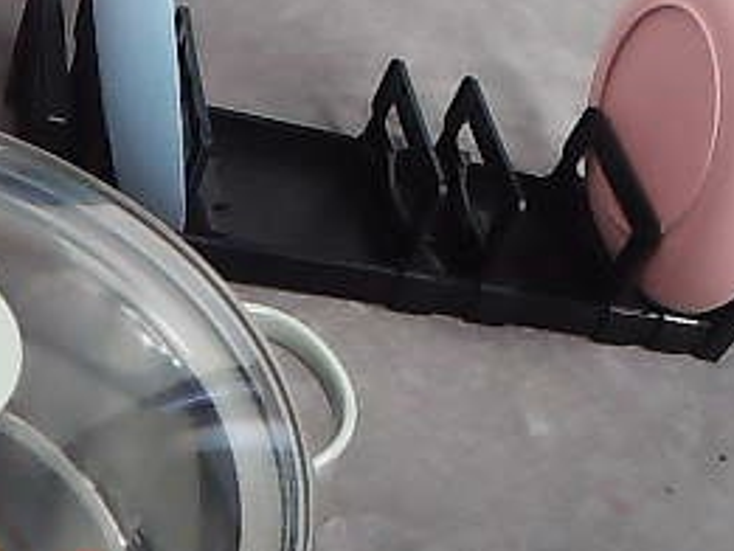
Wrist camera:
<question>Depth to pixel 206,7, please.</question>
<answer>About 79.5 cm.</answer>
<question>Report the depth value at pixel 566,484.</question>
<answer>About 61.3 cm.</answer>
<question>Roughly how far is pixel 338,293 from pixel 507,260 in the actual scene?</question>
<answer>About 11.2 cm.</answer>
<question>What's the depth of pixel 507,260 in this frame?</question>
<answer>About 70.5 cm.</answer>
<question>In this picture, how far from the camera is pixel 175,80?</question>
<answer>About 50.2 cm.</answer>
